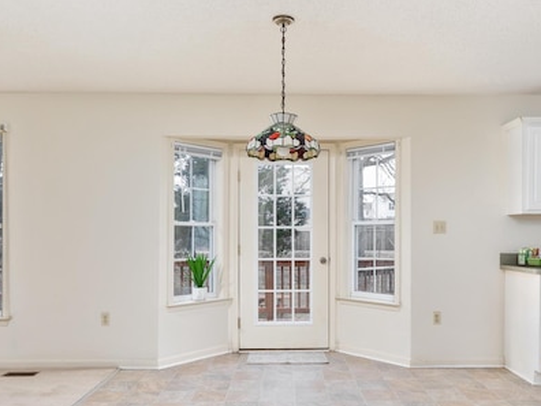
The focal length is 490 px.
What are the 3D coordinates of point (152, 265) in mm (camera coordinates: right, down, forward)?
(-1028, 555, 4334)

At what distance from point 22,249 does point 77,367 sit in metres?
1.12

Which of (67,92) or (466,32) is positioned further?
(67,92)

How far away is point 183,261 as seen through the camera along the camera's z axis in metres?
4.58

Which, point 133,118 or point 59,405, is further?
point 133,118

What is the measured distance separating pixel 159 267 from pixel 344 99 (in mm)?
2201

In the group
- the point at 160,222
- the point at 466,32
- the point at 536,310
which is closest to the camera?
the point at 466,32

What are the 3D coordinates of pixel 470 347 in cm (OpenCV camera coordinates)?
(176, 128, 420)

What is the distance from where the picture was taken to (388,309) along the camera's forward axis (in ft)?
14.4

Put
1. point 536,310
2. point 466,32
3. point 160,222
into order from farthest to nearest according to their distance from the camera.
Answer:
point 160,222
point 536,310
point 466,32

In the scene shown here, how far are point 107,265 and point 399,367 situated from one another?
8.85 feet

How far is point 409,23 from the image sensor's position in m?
2.98

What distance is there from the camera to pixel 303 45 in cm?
332

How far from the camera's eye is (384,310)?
4430 millimetres

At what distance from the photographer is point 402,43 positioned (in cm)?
326

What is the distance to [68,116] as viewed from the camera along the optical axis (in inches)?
174

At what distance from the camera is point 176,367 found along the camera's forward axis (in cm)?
425

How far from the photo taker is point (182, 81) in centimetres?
410

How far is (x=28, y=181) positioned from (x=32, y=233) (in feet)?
1.47

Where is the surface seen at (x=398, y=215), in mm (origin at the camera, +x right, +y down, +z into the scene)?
(1169, 117, 4474)

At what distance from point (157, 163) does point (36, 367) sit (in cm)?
204

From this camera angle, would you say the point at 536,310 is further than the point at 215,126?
No

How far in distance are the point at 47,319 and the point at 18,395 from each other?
89 centimetres
